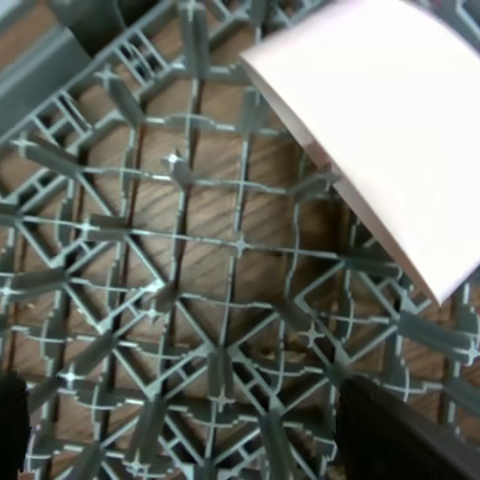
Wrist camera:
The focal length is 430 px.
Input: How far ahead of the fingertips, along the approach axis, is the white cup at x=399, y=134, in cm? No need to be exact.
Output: Around 5cm.
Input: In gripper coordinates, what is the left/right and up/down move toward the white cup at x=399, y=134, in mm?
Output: Right by 62mm, up by 47mm.
